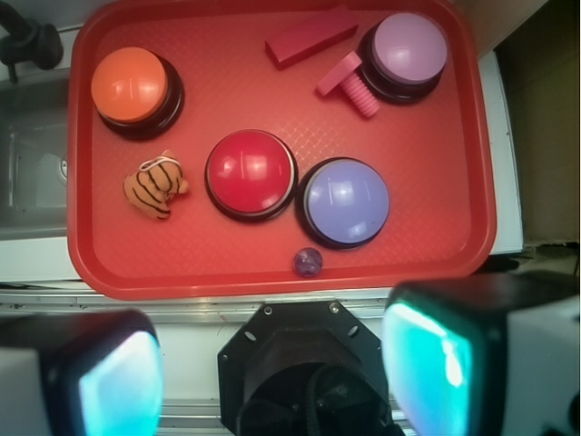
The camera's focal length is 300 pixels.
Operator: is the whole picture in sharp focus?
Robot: no, the gripper parts along the bottom edge are blurry while the middle of the scene is fairly clear.
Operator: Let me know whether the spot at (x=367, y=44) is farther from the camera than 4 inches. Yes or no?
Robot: yes
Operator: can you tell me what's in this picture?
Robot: a red tray holding four round push buttons in orange, red, blue-lilac and light purple, along with a small tiger-striped toy, a pink plastic bolt, a reddish-pink block and a little purple ball, with parts of a gripper at the bottom.
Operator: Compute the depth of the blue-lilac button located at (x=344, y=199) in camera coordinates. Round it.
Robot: about 10 inches
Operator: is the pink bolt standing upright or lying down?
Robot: it's lying on its side.
